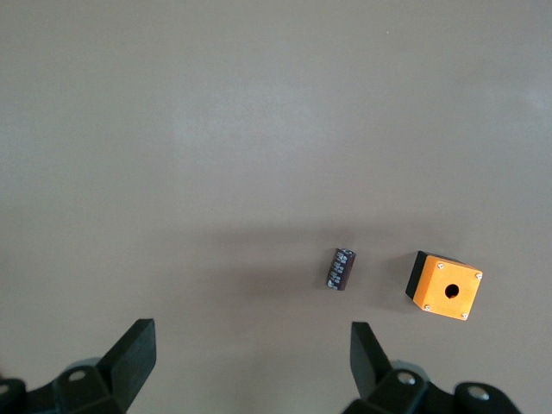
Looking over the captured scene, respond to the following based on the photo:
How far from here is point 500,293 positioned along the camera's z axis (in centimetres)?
55.0

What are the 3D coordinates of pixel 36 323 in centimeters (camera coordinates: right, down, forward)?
(-39.7, 18.9, 54.3)

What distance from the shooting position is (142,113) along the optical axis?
19.85 inches

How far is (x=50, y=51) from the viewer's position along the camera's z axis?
19.33 inches

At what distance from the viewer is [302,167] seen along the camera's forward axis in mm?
519

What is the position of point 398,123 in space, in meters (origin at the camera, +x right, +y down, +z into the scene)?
(0.185, -0.130, 0.513)

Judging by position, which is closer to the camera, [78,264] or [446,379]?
[78,264]

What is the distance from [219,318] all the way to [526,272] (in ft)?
1.682

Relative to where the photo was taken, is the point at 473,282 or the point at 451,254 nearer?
the point at 473,282

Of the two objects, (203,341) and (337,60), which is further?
(203,341)

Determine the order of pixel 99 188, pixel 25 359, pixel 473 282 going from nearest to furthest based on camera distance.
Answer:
pixel 473 282 < pixel 99 188 < pixel 25 359

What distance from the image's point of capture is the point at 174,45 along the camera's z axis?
493 millimetres

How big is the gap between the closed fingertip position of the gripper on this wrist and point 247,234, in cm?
36.9

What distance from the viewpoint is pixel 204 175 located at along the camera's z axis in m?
0.518

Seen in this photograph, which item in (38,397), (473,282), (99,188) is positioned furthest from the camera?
(99,188)

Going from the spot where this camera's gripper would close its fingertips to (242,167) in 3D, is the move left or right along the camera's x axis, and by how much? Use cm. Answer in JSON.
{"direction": "left", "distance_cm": 4.4}

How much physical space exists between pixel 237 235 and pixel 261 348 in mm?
197

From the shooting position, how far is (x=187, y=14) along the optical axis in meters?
0.488

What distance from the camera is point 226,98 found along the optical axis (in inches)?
19.83

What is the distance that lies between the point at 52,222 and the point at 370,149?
513 mm

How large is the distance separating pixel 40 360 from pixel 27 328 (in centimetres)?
5.9

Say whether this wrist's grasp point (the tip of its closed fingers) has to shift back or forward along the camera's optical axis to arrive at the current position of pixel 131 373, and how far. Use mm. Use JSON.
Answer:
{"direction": "back", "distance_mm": 38}

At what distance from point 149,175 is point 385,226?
0.380 metres

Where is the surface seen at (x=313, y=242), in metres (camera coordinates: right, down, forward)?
(0.056, 0.055, 0.534)

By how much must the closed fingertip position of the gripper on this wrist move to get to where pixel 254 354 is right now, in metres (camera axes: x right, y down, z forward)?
(-0.028, 0.184, 0.392)

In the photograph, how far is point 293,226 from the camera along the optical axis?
53.0 centimetres

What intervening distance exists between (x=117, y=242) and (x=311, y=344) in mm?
357
